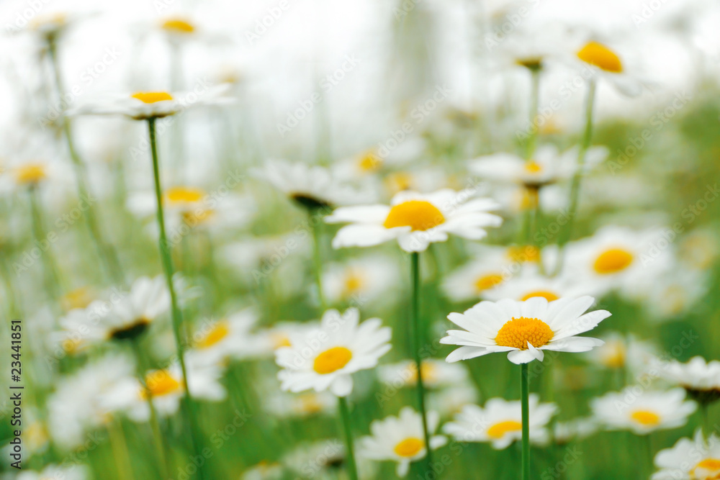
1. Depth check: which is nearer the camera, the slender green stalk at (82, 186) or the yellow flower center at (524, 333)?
The yellow flower center sits closer.
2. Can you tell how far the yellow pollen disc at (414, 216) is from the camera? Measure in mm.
Looks like 248 mm.
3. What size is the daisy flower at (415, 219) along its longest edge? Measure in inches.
It comes to about 2 in.
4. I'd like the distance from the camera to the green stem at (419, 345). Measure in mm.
Somewhere near 233 mm.
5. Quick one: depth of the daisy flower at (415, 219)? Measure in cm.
25 cm or so.
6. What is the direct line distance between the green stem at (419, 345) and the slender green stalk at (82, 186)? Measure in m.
The distance is about 0.17 m.
